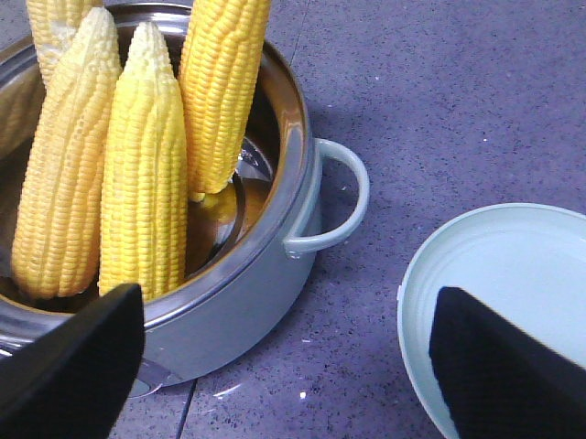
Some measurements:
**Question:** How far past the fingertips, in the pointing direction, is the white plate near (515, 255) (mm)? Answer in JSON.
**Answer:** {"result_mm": 211}

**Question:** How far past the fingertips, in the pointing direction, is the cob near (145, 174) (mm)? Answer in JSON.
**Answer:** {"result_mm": 151}

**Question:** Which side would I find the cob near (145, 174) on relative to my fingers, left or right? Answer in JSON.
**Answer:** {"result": "left"}

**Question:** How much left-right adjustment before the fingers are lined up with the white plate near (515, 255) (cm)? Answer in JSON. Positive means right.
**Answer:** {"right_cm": 17.2}

